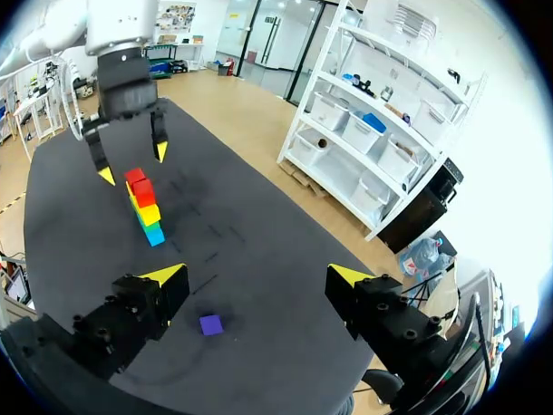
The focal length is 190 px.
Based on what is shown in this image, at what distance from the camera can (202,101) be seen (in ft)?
7.27

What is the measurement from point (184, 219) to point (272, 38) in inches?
146.90

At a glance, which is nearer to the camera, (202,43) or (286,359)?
(286,359)

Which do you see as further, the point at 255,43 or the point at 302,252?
the point at 255,43

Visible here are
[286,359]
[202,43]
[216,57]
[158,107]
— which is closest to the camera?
[158,107]

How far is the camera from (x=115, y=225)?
0.945 ft

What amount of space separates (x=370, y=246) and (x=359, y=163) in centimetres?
83.1

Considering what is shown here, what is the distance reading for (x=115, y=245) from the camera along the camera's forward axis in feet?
0.87

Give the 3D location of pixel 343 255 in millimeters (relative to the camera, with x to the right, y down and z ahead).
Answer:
(164, 117, 442)

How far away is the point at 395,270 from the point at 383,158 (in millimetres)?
1021

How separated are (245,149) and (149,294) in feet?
6.13

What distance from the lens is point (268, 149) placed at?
193.7 cm

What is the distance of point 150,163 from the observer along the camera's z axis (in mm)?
417

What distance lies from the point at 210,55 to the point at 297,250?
4455mm

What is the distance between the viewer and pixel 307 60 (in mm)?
2454

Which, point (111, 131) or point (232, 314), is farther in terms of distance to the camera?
point (111, 131)

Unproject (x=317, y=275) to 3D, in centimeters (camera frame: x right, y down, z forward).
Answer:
(8.9, 14.6, 38.4)

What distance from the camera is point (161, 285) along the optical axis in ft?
0.24

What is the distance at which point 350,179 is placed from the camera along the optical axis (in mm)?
1765

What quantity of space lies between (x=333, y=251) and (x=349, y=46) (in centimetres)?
181.7

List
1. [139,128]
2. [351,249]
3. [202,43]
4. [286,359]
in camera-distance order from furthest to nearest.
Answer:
[202,43]
[351,249]
[139,128]
[286,359]

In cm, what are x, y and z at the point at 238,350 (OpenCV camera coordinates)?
(-5.6, 23.3, 24.4)

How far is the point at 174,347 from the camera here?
0.21 metres
